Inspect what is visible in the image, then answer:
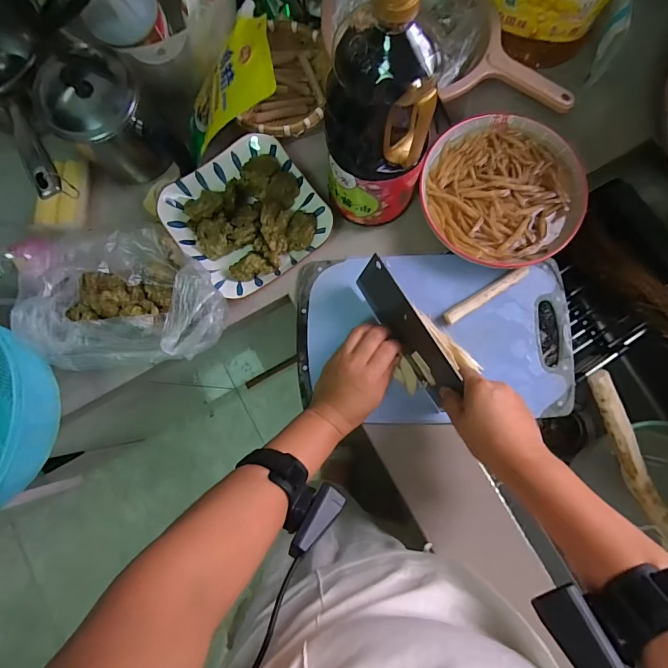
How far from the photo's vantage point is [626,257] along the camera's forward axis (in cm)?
56.4

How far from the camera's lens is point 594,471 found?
0.622 meters

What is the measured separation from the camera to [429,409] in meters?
0.498

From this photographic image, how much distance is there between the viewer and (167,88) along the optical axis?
1.815 ft

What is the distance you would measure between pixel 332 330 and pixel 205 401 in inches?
34.52

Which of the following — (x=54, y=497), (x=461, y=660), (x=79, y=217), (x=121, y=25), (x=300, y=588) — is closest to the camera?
(x=461, y=660)

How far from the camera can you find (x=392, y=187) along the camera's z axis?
463 millimetres

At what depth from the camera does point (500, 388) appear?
0.407 m

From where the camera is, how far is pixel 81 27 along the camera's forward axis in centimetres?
48.8

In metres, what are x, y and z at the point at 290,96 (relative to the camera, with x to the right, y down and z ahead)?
(-0.061, -0.331, 0.564)

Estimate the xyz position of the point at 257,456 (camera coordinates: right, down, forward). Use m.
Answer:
(-0.077, 0.123, 0.407)

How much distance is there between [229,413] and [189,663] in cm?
109.5

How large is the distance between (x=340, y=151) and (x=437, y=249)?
0.215m

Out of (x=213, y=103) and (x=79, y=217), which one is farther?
(x=79, y=217)

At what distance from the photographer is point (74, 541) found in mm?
1144

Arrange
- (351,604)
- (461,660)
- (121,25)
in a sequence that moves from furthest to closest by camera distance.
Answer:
1. (121,25)
2. (351,604)
3. (461,660)

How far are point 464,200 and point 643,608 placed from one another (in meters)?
0.440

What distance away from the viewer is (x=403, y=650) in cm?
27.7

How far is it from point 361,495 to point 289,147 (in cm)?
99.7

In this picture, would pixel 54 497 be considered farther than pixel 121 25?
Yes

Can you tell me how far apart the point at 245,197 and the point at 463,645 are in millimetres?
519

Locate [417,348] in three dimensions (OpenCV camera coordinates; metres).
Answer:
(0.097, 0.017, 0.474)

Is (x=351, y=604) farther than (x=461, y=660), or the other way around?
(x=351, y=604)
